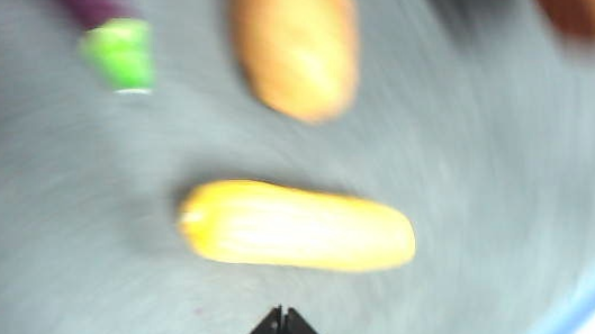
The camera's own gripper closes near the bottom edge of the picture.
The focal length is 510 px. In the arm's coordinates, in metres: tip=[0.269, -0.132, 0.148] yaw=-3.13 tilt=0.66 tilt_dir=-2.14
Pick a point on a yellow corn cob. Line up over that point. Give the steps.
Yellow corn cob: pixel (233, 220)
Where the gripper would land: (177, 320)
Offset right in the picture ≈ 0.017 m
Offset up in the picture ≈ 0.046 m
Picture right, in the arm's axes = (cos(yaw), sin(yaw)) = (cos(-3.13), sin(-3.13)) = (-1.000, -0.012)
Picture up, in the arm's axes = (-sin(yaw), cos(yaw)) = (0.012, -1.000)
Move = offset right × picture right + offset up × picture up = 0.017 × (-1.000, -0.012) + 0.046 × (0.012, -1.000) = (-0.016, -0.046) m
Goal = tip + move = (0.269, -0.132) + (-0.016, -0.046) = (0.253, -0.178) m
Distance to move = √((-0.016)² + (-0.046)²) = 0.049 m
Lined up before the move (within 0.02 m)? 0.049 ≥ 0.02, so no
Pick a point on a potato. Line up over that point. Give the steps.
Potato: pixel (293, 12)
Where the gripper would land: (177, 320)
Offset right in the picture ≈ 0.040 m
Offset up in the picture ≈ 0.148 m
Picture right, in the arm's axes = (cos(yaw), sin(yaw)) = (cos(-3.13), sin(-3.13)) = (-1.000, -0.012)
Picture up, in the arm's axes = (-sin(yaw), cos(yaw)) = (0.012, -1.000)
Move = offset right × picture right + offset up × picture up = 0.040 × (-1.000, -0.012) + 0.148 × (0.012, -1.000) = (-0.038, -0.148) m
Goal = tip + move = (0.269, -0.132) + (-0.038, -0.148) = (0.231, -0.280) m
Distance to move = √((-0.038)² + (-0.148)²) = 0.153 m
Lined up before the move (within 0.02 m)? 0.153 ≥ 0.02, so no
